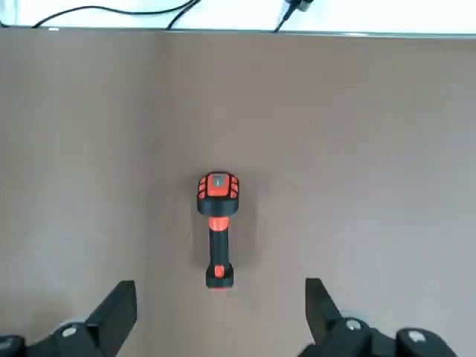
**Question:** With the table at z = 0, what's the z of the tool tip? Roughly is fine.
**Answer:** roughly 379 millimetres

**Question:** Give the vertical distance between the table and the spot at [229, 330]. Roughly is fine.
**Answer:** roughly 0 millimetres

